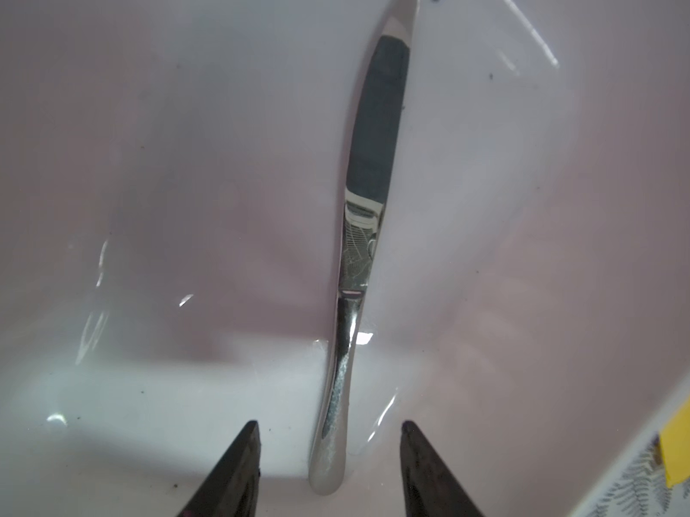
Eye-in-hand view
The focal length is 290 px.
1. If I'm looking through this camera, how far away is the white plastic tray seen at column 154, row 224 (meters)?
0.094 meters.
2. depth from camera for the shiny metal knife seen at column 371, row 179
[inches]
4.2 inches.
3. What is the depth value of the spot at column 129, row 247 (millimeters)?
94 millimeters.
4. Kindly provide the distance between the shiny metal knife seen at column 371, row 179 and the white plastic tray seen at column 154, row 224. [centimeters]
7.5 centimeters.
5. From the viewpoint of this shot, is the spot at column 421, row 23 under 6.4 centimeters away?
No.
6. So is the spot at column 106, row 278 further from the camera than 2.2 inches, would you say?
Yes.
